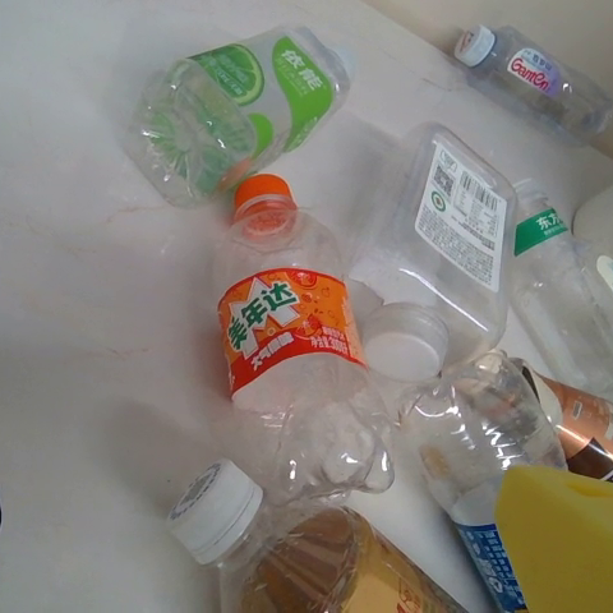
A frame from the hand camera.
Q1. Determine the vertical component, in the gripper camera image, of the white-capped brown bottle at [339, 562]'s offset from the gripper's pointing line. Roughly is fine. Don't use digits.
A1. Six centimetres down

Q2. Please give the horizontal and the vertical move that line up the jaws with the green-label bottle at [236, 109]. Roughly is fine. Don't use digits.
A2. Zero centimetres to the left and five centimetres up

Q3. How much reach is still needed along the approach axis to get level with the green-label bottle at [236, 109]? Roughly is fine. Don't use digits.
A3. Seventeen centimetres

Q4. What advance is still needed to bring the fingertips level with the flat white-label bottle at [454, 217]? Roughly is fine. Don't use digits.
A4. Twenty-one centimetres

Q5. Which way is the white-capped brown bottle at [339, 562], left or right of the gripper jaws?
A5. Right

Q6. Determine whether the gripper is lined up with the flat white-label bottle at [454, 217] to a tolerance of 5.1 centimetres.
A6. No

